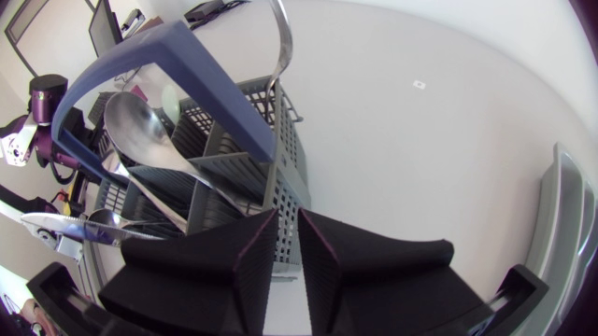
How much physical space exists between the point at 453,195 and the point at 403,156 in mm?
77

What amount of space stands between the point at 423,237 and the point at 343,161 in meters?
0.125

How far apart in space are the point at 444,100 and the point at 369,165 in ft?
0.526

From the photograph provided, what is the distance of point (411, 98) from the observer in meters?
0.256

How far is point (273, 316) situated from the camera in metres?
0.171

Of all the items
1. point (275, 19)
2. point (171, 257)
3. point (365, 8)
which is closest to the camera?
point (171, 257)

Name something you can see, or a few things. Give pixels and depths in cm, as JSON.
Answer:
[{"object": "table", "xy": [448, 148], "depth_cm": 20.5}]

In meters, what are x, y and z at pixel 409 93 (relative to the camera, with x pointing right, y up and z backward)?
(0.170, 0.091, -0.260)

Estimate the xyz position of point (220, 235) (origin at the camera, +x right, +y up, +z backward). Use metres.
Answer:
(-0.022, -0.025, -0.062)

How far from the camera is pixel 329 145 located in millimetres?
256

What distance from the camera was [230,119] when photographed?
10.9 cm

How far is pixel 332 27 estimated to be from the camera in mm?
405

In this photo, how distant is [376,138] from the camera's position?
0.793ft

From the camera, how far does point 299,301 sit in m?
0.174

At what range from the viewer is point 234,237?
0.061 m

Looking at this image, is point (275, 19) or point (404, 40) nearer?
point (404, 40)

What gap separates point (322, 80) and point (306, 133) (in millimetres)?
105

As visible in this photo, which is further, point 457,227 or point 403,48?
point 403,48
